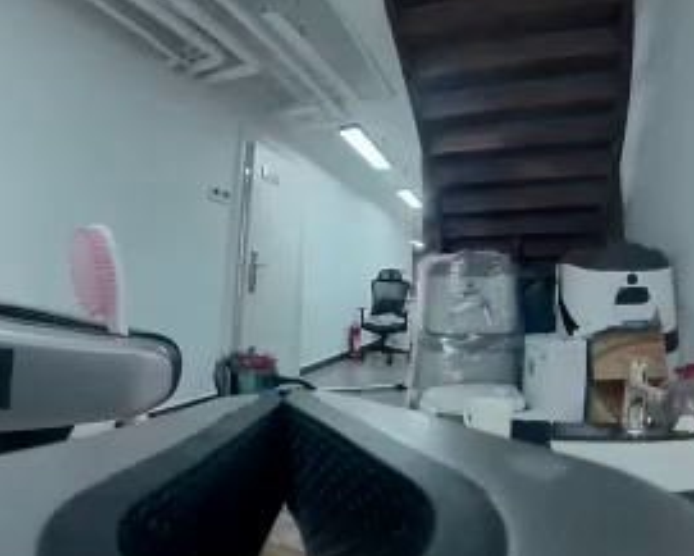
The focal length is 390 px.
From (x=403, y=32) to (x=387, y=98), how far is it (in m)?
1.17

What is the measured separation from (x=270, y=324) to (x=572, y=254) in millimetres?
2315

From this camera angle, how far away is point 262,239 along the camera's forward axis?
309.3 centimetres

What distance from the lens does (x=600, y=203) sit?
8.199ft

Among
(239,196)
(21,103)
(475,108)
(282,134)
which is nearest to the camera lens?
(21,103)

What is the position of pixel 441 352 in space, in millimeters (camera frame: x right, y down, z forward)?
(497, 392, 2050)

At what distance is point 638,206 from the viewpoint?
2.25 m

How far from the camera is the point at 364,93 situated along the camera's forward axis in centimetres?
313.2

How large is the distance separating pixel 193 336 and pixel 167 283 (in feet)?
1.42

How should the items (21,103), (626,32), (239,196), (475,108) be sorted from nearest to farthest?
(21,103), (626,32), (475,108), (239,196)

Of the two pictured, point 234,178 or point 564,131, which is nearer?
point 564,131

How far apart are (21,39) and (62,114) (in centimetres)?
41.9

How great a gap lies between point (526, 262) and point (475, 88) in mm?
1431

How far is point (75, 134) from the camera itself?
1.55 m

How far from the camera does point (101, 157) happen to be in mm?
1701

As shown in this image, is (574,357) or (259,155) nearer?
(574,357)

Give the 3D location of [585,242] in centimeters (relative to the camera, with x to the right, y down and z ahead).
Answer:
(180.9, -22.3, 276.6)

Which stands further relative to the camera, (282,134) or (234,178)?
(282,134)

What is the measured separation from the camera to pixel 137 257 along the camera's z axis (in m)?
1.99

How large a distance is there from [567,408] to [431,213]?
1.80m

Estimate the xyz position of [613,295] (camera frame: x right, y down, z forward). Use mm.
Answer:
(1236, 114, 1677)

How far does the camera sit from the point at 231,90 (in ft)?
8.62

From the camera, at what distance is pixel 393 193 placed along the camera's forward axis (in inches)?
192.27
